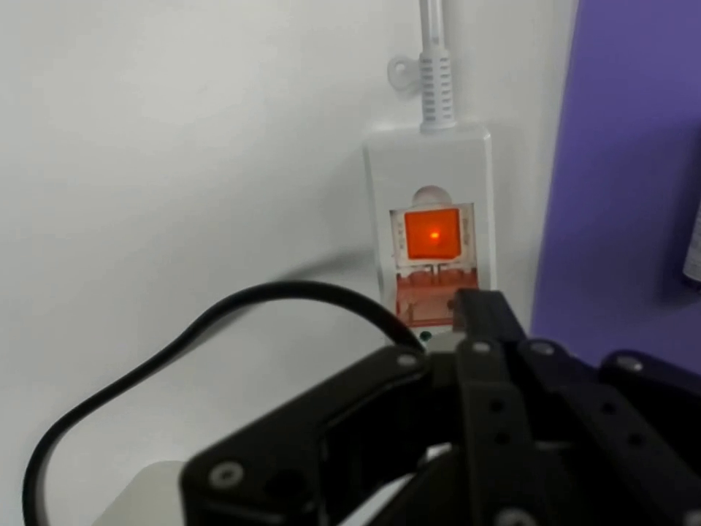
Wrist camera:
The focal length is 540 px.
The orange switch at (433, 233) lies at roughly 211 millimeters from the camera.
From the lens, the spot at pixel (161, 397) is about 298 millimeters away.
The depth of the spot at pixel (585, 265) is 246 millimeters.
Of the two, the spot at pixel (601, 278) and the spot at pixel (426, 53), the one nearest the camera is the spot at pixel (426, 53).
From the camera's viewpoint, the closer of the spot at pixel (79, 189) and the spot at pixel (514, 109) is the spot at pixel (514, 109).
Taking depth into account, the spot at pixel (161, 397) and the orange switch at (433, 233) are 182 millimeters apart.
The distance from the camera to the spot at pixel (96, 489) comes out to 326 millimeters.
